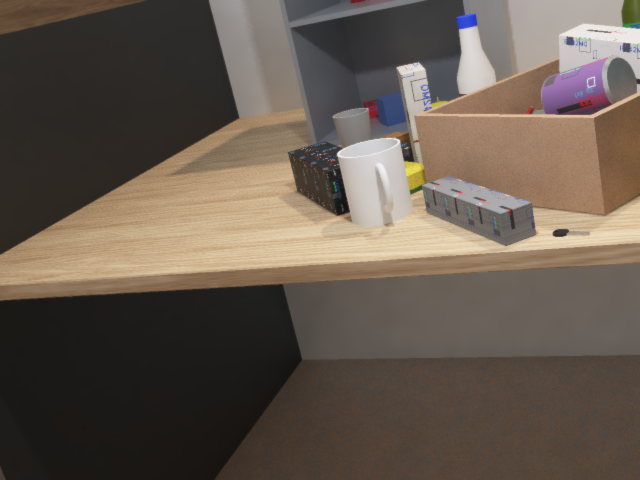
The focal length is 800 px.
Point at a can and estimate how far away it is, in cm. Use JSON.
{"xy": [588, 87], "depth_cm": 107.6}
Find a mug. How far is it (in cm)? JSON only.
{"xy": [375, 182], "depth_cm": 110.4}
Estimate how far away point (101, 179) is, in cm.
170.7
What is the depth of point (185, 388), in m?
1.932
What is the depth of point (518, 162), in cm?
104.3
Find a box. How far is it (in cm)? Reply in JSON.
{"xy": [480, 210], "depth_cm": 97.8}
